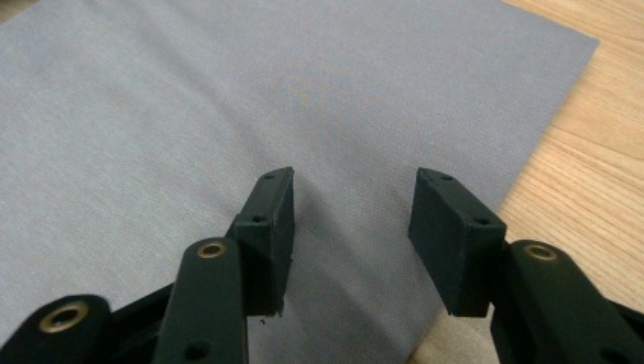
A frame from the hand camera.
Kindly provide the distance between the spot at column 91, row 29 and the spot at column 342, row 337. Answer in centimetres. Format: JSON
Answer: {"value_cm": 18.6}
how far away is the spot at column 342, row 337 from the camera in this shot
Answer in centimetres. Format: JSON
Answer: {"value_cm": 9.4}
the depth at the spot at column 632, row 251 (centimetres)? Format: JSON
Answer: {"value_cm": 10.6}
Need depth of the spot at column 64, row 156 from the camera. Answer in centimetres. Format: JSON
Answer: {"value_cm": 13.0}
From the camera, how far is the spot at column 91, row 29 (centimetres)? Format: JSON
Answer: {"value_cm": 16.5}
